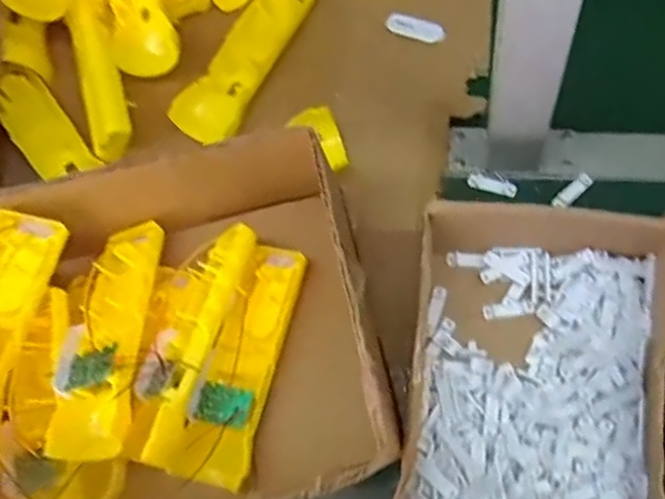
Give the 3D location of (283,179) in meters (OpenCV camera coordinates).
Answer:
(-0.029, -0.044, 0.420)

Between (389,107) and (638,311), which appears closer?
(638,311)

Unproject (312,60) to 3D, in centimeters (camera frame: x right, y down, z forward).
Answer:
(-1.1, -15.4, 53.5)

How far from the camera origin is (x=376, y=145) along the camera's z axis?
1.656 feet

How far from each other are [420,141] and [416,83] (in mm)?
55

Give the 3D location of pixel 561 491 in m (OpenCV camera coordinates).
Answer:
(0.141, 0.149, 0.346)

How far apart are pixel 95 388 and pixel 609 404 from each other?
0.33 meters

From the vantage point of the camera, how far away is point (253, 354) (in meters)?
0.42

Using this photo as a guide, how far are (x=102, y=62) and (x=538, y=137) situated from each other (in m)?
0.33

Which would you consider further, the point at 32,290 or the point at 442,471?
the point at 32,290

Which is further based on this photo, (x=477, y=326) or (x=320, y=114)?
(x=320, y=114)

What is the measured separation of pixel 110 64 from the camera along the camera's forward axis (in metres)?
0.52

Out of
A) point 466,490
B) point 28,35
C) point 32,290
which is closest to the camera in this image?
point 466,490

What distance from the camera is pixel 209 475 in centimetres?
41.6

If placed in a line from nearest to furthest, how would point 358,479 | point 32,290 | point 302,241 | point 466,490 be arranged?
point 358,479 < point 466,490 < point 32,290 < point 302,241

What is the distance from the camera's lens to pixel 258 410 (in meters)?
0.40

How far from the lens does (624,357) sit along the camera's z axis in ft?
1.24

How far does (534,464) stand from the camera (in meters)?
0.36

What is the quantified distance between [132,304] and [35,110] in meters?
0.21

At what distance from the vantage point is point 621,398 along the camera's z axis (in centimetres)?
36.9

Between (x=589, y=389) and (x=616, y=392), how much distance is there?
0.02 meters

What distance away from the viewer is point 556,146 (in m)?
0.47
